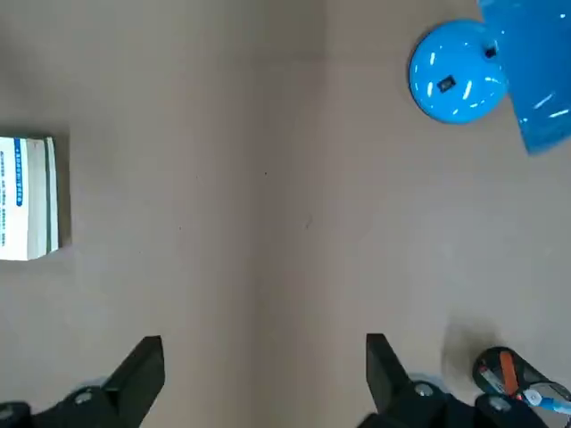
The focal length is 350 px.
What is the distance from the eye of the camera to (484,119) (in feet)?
1.63

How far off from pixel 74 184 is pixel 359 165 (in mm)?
426

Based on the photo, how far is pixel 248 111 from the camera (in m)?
0.50

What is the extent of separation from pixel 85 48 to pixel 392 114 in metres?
0.45

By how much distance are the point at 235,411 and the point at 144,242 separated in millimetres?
311

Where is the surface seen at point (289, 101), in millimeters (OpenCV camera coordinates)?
(4, -164, 495)

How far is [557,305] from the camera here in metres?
0.54

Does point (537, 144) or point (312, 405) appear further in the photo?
point (312, 405)

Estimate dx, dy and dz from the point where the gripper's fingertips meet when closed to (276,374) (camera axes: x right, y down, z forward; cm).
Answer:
(-0.8, 20.1, 39.6)

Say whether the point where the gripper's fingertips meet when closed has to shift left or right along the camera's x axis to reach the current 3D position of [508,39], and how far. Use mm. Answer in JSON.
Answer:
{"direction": "right", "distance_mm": 138}

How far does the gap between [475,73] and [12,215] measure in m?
0.66

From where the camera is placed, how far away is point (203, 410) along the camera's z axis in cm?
56.1

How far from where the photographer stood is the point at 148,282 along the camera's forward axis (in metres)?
0.53

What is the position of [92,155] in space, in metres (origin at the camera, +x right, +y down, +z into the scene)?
(-0.287, -0.089, 0.507)

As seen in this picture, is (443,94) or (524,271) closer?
(443,94)

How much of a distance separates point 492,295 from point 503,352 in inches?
3.60

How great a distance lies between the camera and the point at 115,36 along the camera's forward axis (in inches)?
19.09

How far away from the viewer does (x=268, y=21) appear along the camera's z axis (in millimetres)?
481

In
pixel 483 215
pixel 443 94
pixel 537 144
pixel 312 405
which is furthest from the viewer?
pixel 312 405

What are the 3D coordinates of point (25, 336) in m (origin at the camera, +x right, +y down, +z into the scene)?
(-0.416, 0.193, 0.546)

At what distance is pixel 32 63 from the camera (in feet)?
1.61

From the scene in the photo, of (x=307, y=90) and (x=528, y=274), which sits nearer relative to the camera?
(x=307, y=90)

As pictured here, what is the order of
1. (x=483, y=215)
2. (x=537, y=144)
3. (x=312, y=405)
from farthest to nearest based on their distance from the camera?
(x=312, y=405) > (x=483, y=215) > (x=537, y=144)

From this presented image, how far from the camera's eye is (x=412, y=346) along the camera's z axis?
1.787 feet

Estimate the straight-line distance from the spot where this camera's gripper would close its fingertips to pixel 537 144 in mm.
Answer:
196

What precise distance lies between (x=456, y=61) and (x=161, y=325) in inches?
22.85

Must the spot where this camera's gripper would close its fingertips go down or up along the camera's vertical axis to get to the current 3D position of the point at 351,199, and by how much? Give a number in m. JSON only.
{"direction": "up", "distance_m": 0.079}
